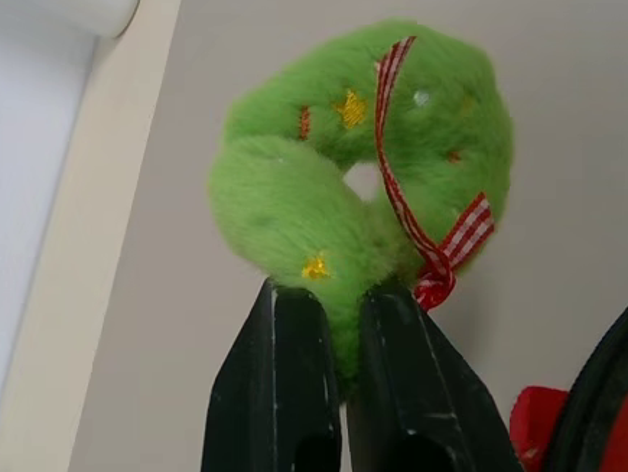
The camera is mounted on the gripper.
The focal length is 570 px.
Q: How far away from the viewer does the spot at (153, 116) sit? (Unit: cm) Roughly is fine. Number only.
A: 45
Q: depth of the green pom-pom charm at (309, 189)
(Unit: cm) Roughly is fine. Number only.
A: 9
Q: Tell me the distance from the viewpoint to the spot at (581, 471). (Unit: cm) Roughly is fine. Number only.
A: 13
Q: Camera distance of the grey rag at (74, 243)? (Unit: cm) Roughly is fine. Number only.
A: not visible
